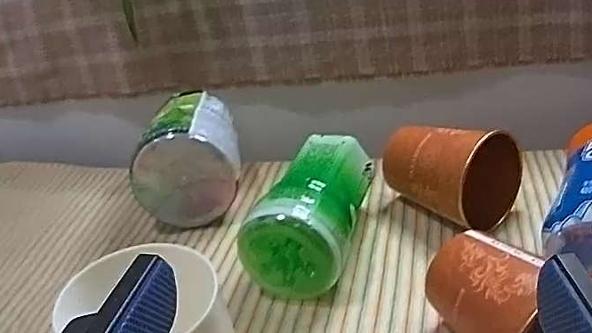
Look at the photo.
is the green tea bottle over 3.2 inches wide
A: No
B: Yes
A: No
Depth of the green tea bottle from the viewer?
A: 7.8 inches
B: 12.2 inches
B: 12.2 inches
